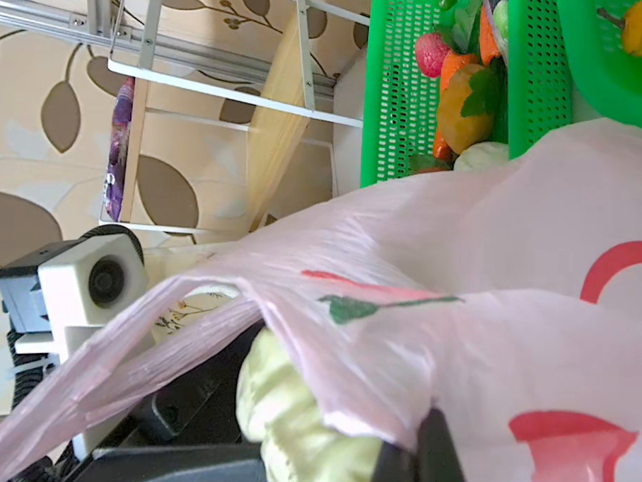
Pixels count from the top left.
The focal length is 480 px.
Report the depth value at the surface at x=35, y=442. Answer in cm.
16.3 cm, roughly.
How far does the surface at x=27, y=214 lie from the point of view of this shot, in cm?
Around 82.2 cm.
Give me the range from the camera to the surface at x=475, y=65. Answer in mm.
431 mm or so.
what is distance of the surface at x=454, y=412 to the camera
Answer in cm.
That's 10.3 cm.
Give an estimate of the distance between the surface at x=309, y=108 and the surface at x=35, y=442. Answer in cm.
About 44.0 cm.
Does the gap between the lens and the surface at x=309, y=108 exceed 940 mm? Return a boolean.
false
